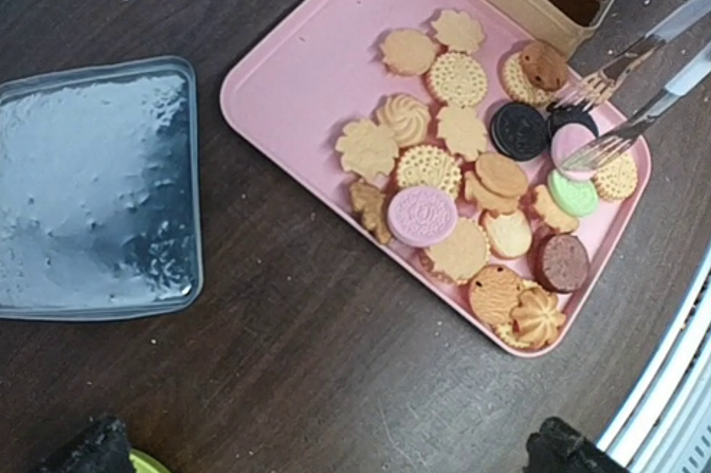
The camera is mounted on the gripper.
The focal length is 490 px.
Q1. If a laser pointer held at the dark red cookie at [563, 262] put its dot on the pink cookie at [422, 216], in which direction across the image was it shining, right or left?
A1. left

Q2. To extend this photo's scene beyond the gripper, continuing away from the pink cookie at [422, 216], should I add canvas on the left or right edge?
A2. left

